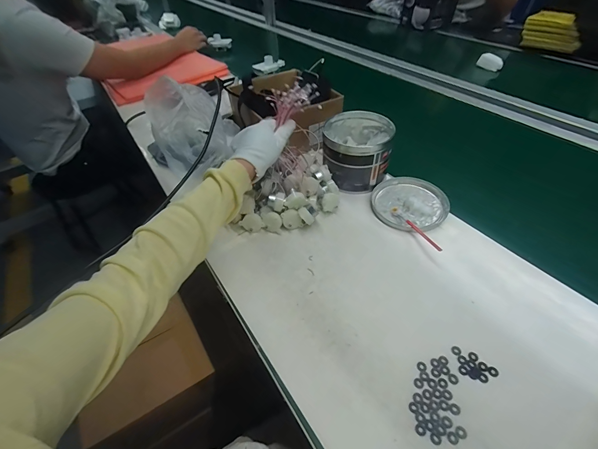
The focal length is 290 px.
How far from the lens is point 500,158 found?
800 millimetres

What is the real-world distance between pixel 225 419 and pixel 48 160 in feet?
3.123

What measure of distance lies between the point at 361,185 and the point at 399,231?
0.371 feet

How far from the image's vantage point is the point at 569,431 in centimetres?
28.7

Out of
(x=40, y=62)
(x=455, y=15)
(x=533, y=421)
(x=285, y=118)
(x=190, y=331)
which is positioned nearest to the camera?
(x=533, y=421)

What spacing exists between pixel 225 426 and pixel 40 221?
1290 millimetres

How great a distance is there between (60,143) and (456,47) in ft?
5.650

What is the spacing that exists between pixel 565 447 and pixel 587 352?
0.111 m

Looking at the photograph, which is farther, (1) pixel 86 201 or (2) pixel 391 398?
(1) pixel 86 201

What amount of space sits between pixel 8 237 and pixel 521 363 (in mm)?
1861

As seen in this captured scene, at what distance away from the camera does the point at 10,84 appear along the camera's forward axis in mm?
763

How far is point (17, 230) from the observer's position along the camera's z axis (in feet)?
4.330

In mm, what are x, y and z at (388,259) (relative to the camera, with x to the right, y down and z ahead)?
(137, 53, 439)

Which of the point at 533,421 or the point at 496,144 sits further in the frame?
the point at 496,144

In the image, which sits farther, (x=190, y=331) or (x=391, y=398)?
(x=190, y=331)

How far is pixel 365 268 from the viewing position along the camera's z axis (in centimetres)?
43.2

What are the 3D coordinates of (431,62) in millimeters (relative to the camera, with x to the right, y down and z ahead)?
(688, -841, 1500)

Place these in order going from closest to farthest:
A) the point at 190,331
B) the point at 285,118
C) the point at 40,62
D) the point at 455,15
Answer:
the point at 285,118
the point at 190,331
the point at 40,62
the point at 455,15

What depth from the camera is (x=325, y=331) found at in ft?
1.220

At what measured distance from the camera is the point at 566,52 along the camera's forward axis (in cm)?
92.7

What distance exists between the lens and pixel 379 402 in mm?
312

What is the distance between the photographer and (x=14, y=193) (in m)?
1.609

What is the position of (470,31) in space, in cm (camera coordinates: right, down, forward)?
(72.7, -81.9, 122.6)
